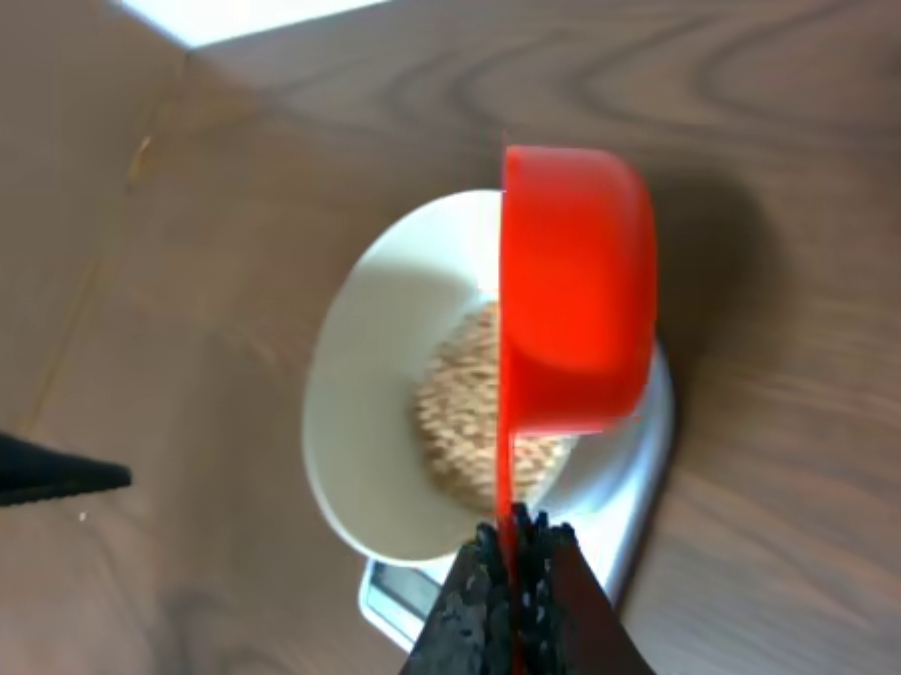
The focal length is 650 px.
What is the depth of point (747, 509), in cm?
28.6
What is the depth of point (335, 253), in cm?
53.6
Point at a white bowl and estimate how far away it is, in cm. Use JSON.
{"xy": [423, 277], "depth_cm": 34.5}
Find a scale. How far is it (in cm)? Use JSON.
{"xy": [607, 483], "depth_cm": 29.5}
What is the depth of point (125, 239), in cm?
83.7
